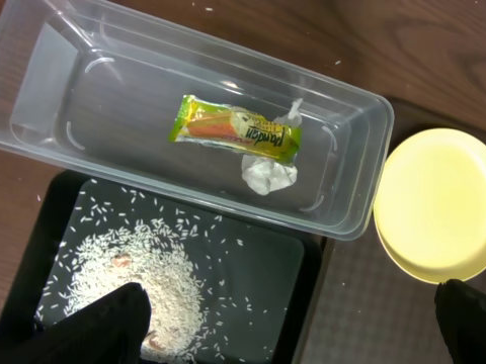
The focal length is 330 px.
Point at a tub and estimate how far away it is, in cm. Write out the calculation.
Pixel: (24, 132)
Edges: (159, 193), (204, 33)
Span in the image = sqrt((204 - 159)^2 + (193 - 33)^2) = 166 px
Actual span: about 15.0 cm
Distance = focal length * actual span / span in the image = 330 * 15.0 / 166 = 29.8 cm
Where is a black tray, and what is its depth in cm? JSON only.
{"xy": [258, 273], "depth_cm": 37.0}
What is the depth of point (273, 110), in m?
0.38
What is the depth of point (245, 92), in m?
0.37
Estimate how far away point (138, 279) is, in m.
0.35
